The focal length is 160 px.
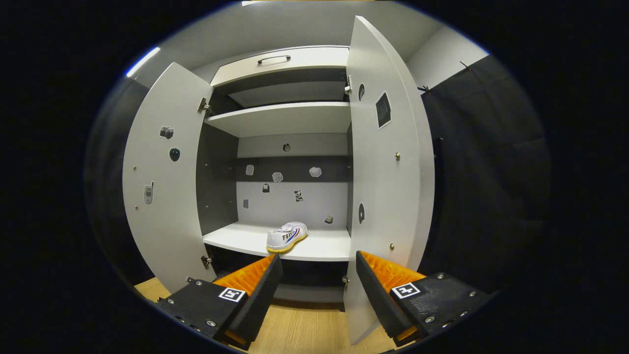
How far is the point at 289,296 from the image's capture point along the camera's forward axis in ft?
1.26

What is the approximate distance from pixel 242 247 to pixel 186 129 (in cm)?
44.6

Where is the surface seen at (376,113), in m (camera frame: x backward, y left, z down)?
(-0.177, -0.079, -0.100)

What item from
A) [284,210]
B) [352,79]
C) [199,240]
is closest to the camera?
[352,79]

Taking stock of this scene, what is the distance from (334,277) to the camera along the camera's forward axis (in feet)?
1.64

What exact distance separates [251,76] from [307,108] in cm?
25.2

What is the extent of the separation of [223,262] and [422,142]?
2.536 ft

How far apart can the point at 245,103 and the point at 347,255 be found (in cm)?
78.5

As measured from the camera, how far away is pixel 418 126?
0.09 metres

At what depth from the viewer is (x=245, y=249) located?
0.40 meters

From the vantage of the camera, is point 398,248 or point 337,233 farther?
point 337,233

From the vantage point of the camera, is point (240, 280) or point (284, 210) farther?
point (284, 210)

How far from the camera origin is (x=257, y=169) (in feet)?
2.19

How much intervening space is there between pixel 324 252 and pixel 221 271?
1.513 ft

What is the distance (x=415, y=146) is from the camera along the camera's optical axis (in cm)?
10.0

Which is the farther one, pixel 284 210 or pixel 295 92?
pixel 284 210

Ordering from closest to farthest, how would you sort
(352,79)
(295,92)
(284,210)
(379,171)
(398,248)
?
(398,248), (379,171), (352,79), (295,92), (284,210)

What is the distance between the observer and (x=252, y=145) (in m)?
0.67

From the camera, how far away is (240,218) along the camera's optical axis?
67.4cm

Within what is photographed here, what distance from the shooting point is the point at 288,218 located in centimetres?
66.3

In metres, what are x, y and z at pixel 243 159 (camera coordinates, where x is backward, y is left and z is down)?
(-0.669, 0.334, -0.116)

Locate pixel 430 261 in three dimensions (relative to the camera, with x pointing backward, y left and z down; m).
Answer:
(-0.607, -0.662, 0.529)

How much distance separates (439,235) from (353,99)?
2.814 ft
